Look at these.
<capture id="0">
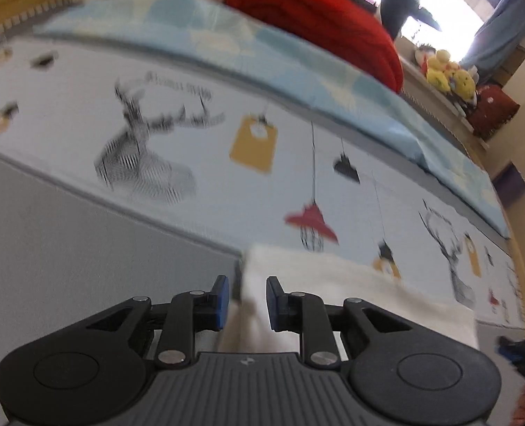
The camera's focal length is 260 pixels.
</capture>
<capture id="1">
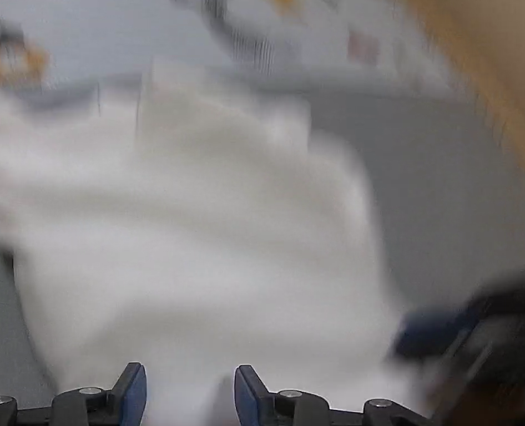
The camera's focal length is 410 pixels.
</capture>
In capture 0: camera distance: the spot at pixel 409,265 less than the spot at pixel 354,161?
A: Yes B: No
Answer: A
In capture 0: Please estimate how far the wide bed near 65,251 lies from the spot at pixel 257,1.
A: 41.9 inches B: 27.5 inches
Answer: B
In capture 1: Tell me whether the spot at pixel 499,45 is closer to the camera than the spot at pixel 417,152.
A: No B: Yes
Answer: A
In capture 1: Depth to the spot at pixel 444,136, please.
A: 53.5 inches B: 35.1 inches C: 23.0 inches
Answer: C
